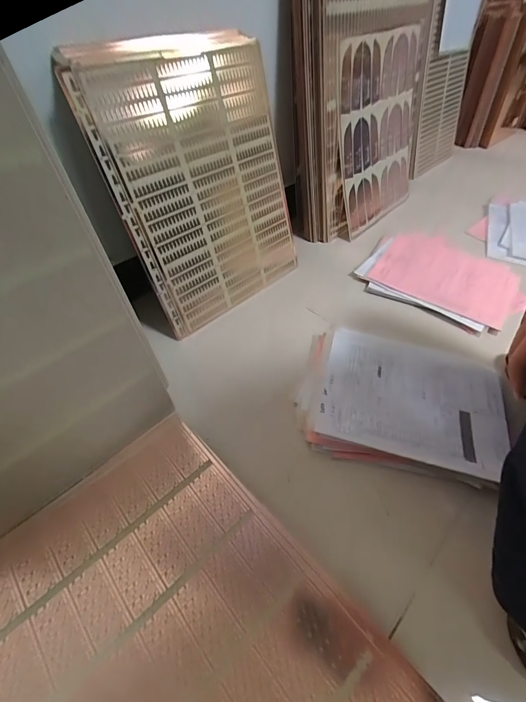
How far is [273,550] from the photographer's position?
422mm

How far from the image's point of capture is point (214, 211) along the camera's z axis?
0.628m

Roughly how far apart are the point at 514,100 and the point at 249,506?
2.110 metres

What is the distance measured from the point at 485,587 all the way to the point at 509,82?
6.494 ft

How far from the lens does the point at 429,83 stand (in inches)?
44.54

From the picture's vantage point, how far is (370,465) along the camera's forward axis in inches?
20.43

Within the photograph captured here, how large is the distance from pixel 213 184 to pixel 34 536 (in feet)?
1.977

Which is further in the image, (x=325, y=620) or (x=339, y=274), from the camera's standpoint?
(x=339, y=274)

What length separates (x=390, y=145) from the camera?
94.9 centimetres

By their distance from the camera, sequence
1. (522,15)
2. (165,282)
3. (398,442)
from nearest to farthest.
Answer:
(398,442) < (165,282) < (522,15)

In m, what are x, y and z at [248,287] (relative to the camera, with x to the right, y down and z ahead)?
(-0.031, -0.142, 0.747)

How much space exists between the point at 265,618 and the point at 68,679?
8.33 inches

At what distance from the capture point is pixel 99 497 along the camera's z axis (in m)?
0.472

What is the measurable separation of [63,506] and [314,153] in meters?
0.862

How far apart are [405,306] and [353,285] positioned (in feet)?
0.417

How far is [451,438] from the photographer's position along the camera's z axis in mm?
524

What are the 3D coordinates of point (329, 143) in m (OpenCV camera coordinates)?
(0.157, -0.489, 0.780)

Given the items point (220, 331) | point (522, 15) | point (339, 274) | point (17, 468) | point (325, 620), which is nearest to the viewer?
point (325, 620)

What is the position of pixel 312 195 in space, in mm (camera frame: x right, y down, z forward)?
(130, -405, 865)

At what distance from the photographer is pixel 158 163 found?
1.729 feet

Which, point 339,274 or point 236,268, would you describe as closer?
point 236,268

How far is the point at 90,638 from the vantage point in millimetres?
376
